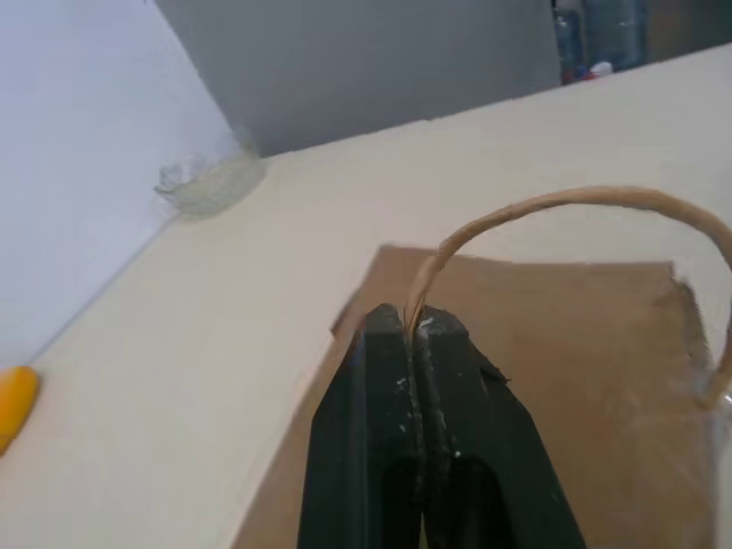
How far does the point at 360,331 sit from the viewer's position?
80 millimetres

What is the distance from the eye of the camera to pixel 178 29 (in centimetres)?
80.7

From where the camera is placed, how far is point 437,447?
0.197ft

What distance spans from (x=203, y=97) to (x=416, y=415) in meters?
0.90

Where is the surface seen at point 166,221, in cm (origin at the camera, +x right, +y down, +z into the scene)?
(-33.6, -8.7, 74.9)

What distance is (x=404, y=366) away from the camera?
0.234 feet

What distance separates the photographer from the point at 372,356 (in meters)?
0.07

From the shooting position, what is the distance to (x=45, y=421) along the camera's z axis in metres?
0.46

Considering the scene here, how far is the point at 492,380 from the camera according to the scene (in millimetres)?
73

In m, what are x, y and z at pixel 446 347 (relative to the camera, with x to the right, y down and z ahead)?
(0.012, 0.012, 0.074)

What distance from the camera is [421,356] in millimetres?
74

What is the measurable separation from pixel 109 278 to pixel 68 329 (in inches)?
3.78

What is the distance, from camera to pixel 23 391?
1.499 ft

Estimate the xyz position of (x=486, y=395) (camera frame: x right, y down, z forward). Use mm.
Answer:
(17, 18, 67)
